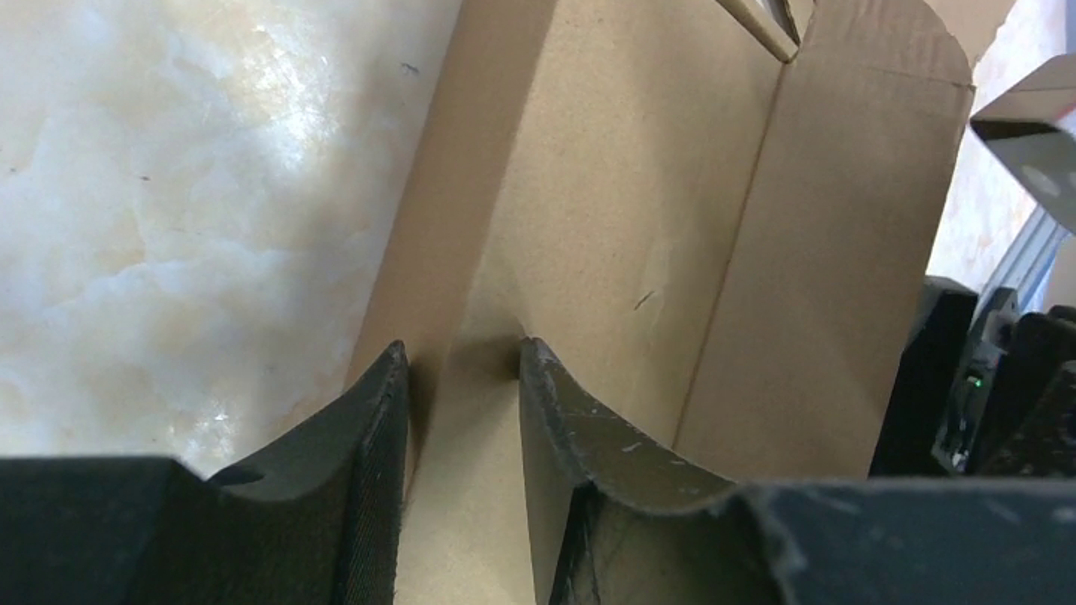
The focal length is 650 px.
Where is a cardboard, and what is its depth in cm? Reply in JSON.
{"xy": [617, 99], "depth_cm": 15.3}
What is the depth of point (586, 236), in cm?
15.6
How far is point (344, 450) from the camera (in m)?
0.085
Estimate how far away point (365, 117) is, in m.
0.173
